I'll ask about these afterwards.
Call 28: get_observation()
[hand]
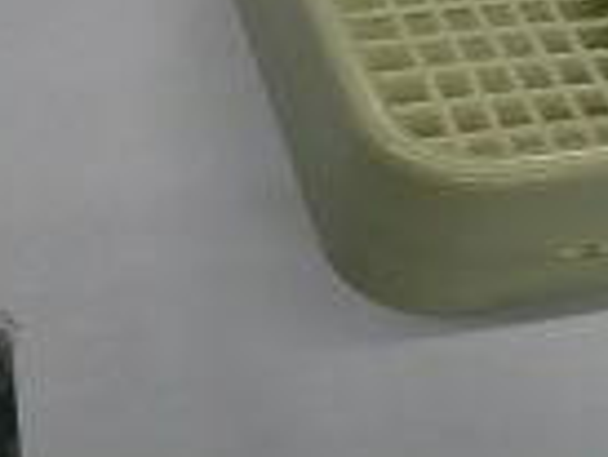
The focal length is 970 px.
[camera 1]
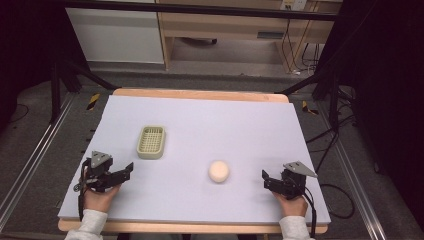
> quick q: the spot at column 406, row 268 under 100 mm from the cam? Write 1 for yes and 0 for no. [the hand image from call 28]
0
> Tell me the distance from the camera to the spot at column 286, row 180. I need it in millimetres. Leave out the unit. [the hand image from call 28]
199
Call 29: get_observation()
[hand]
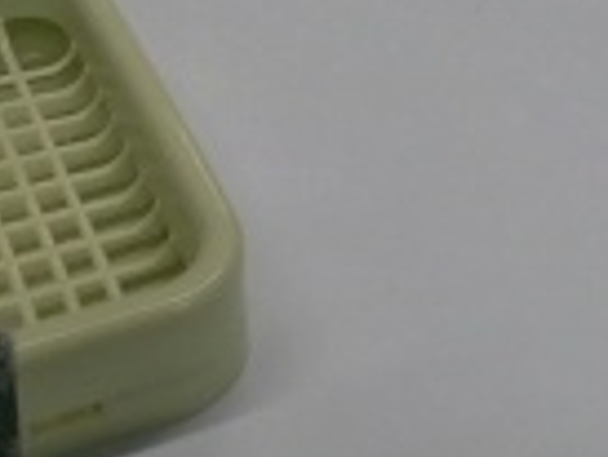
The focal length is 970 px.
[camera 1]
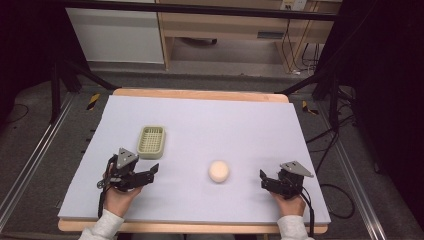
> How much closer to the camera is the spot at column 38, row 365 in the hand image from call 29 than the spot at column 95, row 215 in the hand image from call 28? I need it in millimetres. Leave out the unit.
25
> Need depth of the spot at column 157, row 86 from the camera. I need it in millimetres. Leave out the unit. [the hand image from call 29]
211
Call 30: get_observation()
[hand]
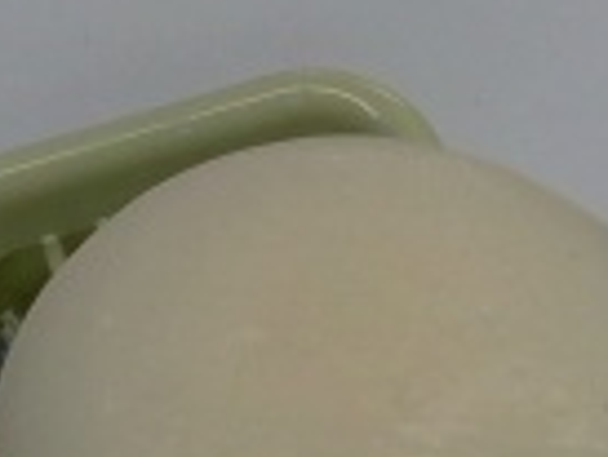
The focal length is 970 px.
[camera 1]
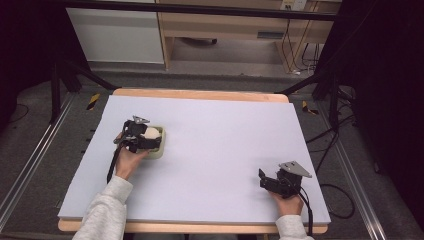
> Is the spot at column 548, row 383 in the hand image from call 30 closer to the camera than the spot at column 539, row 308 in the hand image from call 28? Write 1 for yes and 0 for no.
1
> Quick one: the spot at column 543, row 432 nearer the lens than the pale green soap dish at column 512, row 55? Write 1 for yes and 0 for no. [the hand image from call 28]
1
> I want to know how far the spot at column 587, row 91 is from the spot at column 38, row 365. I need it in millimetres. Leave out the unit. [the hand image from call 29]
176
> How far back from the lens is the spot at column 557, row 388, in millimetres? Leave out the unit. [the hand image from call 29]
203
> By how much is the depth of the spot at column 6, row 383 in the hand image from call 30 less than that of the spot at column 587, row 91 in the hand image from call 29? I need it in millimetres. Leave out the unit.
195
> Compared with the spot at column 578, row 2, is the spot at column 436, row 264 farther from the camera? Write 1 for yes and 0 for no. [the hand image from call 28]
0
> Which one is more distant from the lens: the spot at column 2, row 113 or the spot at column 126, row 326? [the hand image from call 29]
spot at column 2, row 113
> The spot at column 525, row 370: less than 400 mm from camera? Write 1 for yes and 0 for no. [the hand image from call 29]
1
